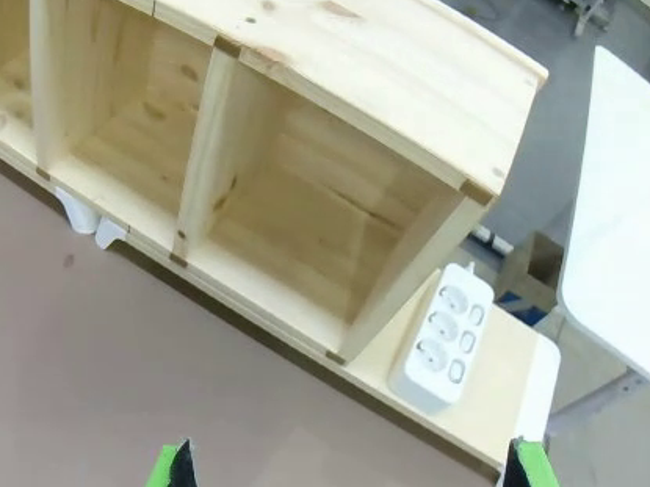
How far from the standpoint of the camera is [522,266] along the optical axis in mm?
2044

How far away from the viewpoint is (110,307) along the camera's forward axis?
0.585 m

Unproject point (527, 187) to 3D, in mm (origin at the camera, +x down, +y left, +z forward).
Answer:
(-280, -953, 2574)

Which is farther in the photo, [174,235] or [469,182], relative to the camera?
[174,235]

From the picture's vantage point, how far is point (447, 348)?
1.920ft

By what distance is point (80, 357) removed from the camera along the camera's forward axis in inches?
21.31

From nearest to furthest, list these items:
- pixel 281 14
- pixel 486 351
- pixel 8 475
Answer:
pixel 281 14 < pixel 8 475 < pixel 486 351

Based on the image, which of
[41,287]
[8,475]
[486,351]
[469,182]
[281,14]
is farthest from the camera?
[486,351]

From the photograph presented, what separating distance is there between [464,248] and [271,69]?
6.530 feet

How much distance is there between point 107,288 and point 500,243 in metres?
1.954

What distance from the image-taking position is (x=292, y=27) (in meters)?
0.389

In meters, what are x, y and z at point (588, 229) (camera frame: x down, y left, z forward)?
(-0.035, -0.499, 1.002)

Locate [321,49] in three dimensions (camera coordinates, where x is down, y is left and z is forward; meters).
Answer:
(-0.136, 0.003, 0.383)

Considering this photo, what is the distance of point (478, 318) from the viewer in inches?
24.70

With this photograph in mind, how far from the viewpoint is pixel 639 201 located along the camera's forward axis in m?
1.144

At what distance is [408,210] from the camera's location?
0.641 meters

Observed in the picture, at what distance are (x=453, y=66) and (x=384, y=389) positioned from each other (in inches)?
13.10

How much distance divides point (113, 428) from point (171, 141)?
1.089 feet

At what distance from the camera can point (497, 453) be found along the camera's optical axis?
0.577 m

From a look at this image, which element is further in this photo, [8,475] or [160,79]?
[160,79]

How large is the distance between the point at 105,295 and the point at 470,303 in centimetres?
41.2

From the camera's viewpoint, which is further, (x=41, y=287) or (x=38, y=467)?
(x=41, y=287)

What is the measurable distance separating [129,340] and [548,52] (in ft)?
12.257
